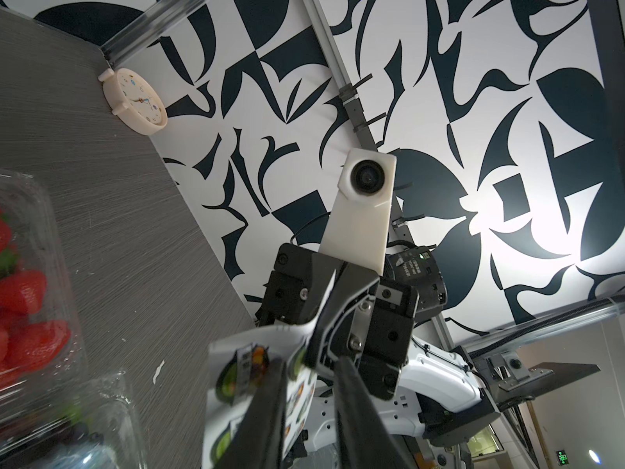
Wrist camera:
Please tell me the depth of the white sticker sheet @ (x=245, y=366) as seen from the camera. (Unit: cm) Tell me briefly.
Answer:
The white sticker sheet @ (x=245, y=366) sits 8.4 centimetres from the camera.
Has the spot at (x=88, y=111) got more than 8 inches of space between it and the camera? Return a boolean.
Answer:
true
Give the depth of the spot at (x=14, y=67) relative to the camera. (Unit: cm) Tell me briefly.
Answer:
From the lens, the spot at (x=14, y=67) is about 36.1 centimetres away.
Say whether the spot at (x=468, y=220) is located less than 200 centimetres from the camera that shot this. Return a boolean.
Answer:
true
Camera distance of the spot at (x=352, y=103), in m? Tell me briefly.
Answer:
The spot at (x=352, y=103) lies at roughly 0.569 metres from the camera.
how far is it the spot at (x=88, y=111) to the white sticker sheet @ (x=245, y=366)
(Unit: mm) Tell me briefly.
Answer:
As the crow flies, the spot at (x=88, y=111) to the white sticker sheet @ (x=245, y=366) is 585 millimetres.
